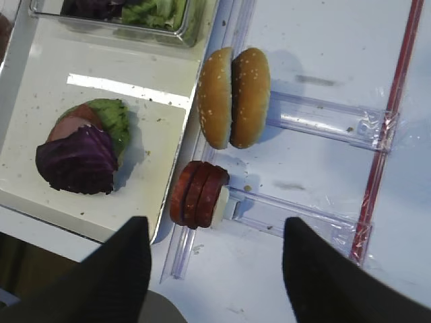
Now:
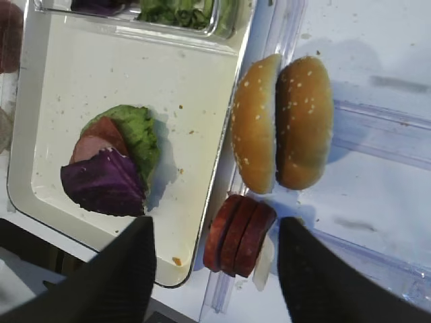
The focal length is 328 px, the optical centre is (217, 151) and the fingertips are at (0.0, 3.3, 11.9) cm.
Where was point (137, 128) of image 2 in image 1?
[112, 114]
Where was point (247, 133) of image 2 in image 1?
[211, 90]
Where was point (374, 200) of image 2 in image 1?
[302, 165]
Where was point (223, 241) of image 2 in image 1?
[188, 190]
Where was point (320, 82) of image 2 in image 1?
[261, 59]
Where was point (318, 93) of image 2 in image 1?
[260, 66]
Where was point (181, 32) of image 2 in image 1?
[154, 38]
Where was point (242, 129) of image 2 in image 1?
[207, 88]
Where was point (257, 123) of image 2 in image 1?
[219, 81]
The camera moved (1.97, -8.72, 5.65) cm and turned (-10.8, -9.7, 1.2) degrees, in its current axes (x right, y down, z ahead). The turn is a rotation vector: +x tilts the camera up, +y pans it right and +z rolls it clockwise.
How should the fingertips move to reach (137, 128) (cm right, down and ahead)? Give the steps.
In image 1: (112, 114)
Lens distortion: small
With the camera's turn undone = (112, 114) rotated by (10.8, 9.7, -1.2) degrees = (167, 54)
Disparity in y = 54 - 128 = -74 px
Pixels from centre = 54 - 151 = -97 px
Depth = (focal length * move down - pixels from centre * move ahead) / disparity = (328 * (-8.72) - (-97) * 5.65) / (-74) = (-2860.16 - (-548.05)) / (-74) = -2312.11 / (-74) = 31.2 cm
Right of the camera = (x - centre x) * depth / focal length = (137 - 217) * 31.2 / 328 = -7.6 cm
Down from the camera = (y - centre y) * depth / focal length = (128 - 151) * 31.2 / 328 = -2.2 cm
From the fingertips = (right, down, depth) - fingertips = (-7.6, -2.2, 31.2) - (0.0, 3.3, 11.9) = (-7.6, -5.5, 19.3) cm
Between the fingers? no
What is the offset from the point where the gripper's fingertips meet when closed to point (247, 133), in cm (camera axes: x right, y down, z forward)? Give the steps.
In image 1: (211, 90)
Lens distortion: small
With the camera's turn undone = (211, 90) rotated by (10.8, 9.7, -1.2) degrees = (266, 21)
Disparity in y = 21 - 133 = -112 px
Pixels from centre = 21 - 151 = -130 px
Depth = (focal length * move down - pixels from centre * move ahead) / disparity = (328 * (-8.72) - (-130) * 5.65) / (-112) = (-2860.16 - (-734.5)) / (-112) = -2125.66 / (-112) = 19.0 cm
Right of the camera = (x - centre x) * depth / focal length = (247 - 217) * 19.0 / 328 = 1.7 cm
Down from the camera = (y - centre y) * depth / focal length = (133 - 151) * 19.0 / 328 = -1.0 cm
From the fingertips = (right, down, depth) - fingertips = (1.7, -1.0, 19.0) - (0.0, 3.3, 11.9) = (1.7, -4.3, 7.1) cm
Between the fingers? no
